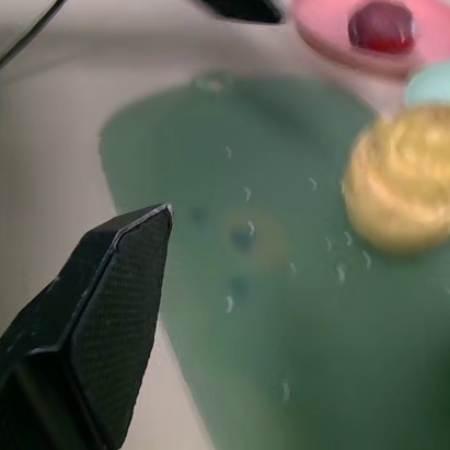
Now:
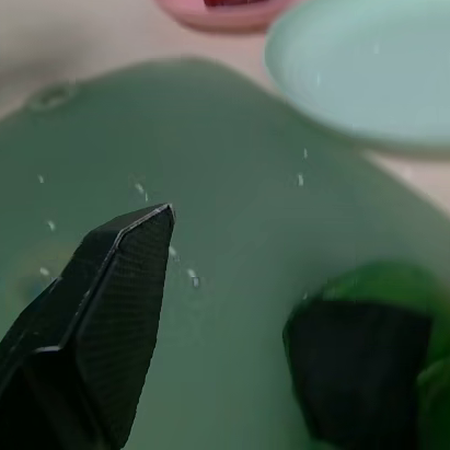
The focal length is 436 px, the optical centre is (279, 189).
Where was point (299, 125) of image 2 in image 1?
hidden
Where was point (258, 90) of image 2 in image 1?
hidden
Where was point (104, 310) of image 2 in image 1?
on the gripper
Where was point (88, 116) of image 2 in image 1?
[247, 105]
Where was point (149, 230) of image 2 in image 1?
on the gripper
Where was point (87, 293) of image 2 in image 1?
on the gripper
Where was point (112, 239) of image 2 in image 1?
on the gripper
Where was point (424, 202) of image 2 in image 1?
out of view
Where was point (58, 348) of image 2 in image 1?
on the gripper
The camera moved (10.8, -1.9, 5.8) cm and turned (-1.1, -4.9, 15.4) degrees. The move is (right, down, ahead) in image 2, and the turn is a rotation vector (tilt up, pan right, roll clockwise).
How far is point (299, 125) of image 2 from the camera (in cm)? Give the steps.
Match in image 1: hidden, so can't triangulate
Depth: about 23.9 cm
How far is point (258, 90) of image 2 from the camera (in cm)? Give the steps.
Match in image 1: hidden, so can't triangulate
Depth: about 27.1 cm
